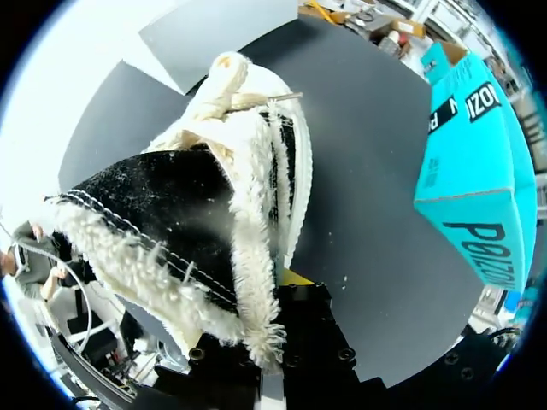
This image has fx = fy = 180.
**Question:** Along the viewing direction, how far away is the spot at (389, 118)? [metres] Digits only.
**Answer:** 0.201

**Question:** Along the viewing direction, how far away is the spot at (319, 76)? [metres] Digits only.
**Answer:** 0.211

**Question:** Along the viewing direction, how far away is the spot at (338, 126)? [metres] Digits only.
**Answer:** 0.204

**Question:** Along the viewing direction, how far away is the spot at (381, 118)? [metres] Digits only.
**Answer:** 0.201

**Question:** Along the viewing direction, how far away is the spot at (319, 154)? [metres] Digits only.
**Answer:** 0.202

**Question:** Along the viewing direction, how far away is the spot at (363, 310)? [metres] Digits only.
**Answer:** 0.182

